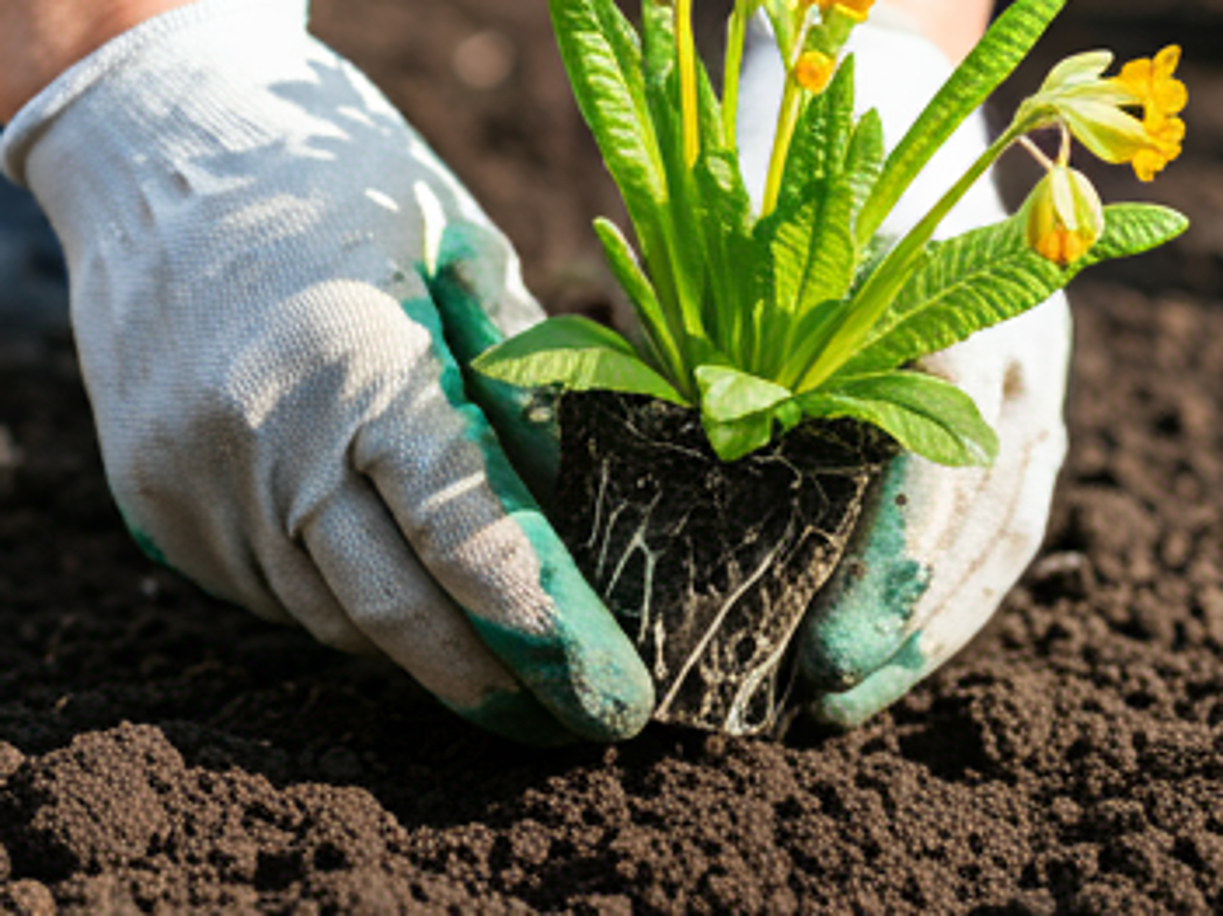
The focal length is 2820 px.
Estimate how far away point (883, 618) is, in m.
0.625
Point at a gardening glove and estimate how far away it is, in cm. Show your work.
Location: (315, 360)
Opposite edges: (120, 40), (545, 736)
Size in pixels = sqrt((545 - 120)**2 + (736 - 40)**2) = 816 px
Physical size ~ 18.4 cm
Depth = focal length * physical size / size in pixels = 2820 * 18.4 / 816 = 63.6 cm
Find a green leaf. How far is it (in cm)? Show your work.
Location: (994, 283)
Opposite edges: (834, 374), (1172, 210)
Size in pixels = sqrt((1172 - 834)**2 + (374 - 210)**2) = 376 px
Physical size ~ 7.9 cm
Depth = focal length * physical size / size in pixels = 2820 * 7.9 / 376 = 59.2 cm
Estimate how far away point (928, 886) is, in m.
0.608
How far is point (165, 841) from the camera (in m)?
0.607
